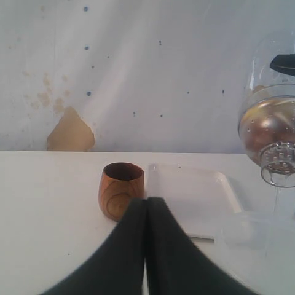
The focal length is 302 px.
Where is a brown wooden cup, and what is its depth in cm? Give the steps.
Location: (120, 187)
Edges: (99, 191), (144, 191)
Apparent size = 144 - 99 = 45 px
Real size: about 6.1 cm
Distance from the camera = focal length * real size / apparent size = 302 * 6.1 / 45 = 40.9 cm
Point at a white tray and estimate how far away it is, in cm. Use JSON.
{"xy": [204, 187], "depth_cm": 52.7}
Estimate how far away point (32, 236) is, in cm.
37.0
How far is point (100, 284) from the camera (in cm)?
6.2
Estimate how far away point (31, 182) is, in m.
0.496
